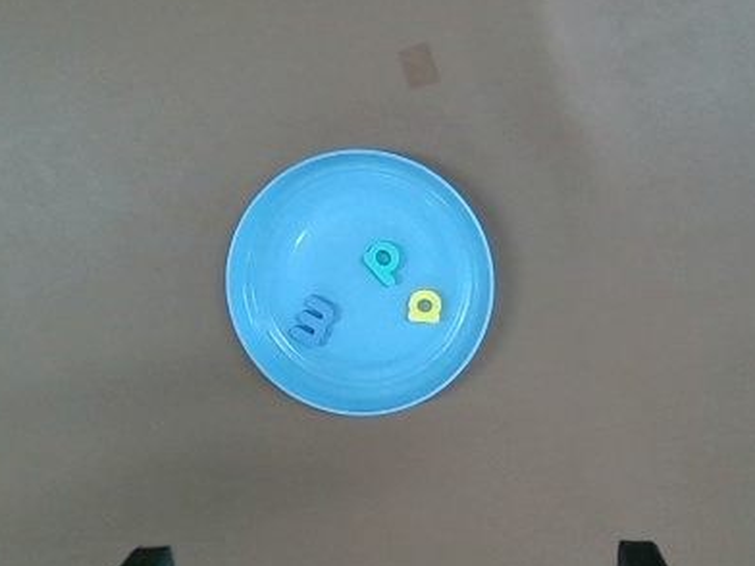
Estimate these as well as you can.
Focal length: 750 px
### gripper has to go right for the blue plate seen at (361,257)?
nope

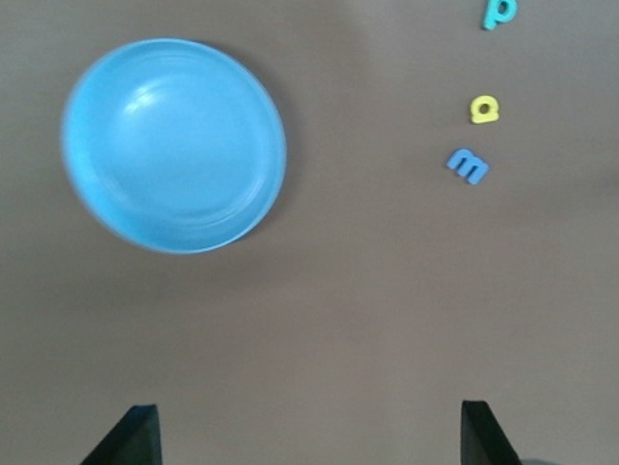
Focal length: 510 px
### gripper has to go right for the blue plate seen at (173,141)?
nope

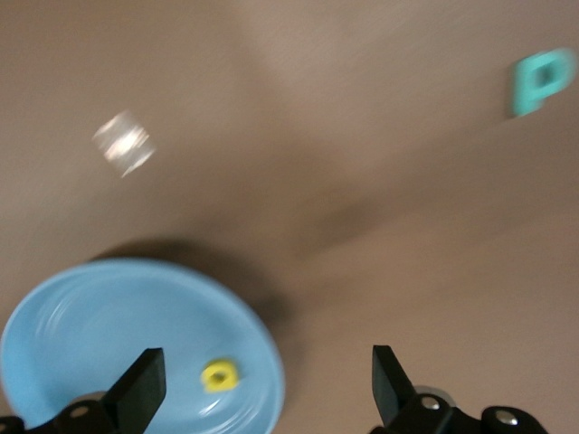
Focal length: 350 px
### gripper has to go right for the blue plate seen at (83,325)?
nope

